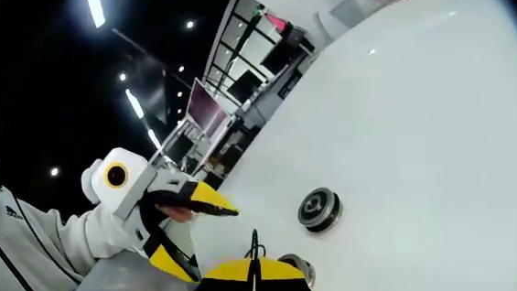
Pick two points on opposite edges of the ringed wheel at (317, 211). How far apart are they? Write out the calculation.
Physical size ≈ 4.2 cm
Endpoints: (303, 226), (336, 193)
Size in the image = √((336 − 303)² + (226 − 193)²) = 47 px
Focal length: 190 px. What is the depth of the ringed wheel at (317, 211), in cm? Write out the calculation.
Distance from the camera = focal length × physical size / size in the image = 190 × 4.2 / 47 = 17.0 cm
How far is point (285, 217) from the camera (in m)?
0.23
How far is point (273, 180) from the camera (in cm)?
34.1
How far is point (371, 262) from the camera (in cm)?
10.3
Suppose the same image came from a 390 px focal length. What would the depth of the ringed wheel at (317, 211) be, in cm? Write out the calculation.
Distance from the camera = focal length × physical size / size in the image = 390 × 4.2 / 47 = 34.9 cm
